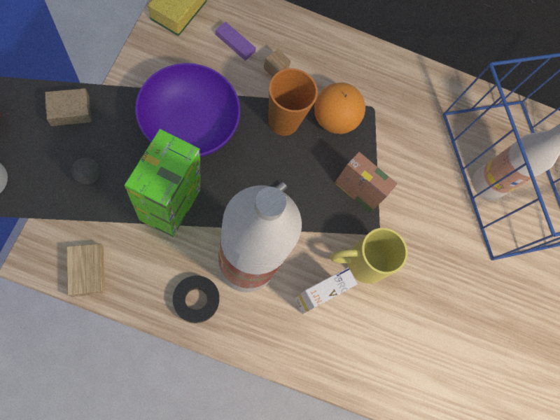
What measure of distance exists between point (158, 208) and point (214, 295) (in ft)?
0.547

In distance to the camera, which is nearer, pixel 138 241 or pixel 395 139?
pixel 138 241

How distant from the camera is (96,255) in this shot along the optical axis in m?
0.758

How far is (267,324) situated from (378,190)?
257 mm

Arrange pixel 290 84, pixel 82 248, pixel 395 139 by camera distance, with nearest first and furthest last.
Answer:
pixel 82 248
pixel 290 84
pixel 395 139

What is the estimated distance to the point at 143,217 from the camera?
0.770 meters

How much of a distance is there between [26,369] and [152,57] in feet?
3.347

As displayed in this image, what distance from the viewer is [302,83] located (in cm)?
81.7

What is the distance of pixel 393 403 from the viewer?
2.551 ft

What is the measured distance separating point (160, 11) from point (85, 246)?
1.318 feet

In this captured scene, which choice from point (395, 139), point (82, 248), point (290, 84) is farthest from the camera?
point (395, 139)

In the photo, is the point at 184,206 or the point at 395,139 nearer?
the point at 184,206

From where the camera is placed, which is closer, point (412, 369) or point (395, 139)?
point (412, 369)

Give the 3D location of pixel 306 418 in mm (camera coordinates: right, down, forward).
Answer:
(75, 597, 1520)

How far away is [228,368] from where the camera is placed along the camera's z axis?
1530 millimetres

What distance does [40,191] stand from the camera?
797mm

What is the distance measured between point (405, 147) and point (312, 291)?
0.332 meters

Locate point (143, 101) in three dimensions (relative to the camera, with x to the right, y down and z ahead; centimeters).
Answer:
(-21.2, -16.9, 82.8)

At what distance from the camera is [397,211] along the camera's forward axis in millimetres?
867

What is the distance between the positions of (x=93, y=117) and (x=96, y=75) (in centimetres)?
99.3

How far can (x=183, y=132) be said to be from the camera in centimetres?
85.1

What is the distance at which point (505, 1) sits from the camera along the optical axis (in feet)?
2.976

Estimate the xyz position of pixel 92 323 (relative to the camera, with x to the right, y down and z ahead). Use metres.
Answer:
(-0.537, 0.323, 1.516)
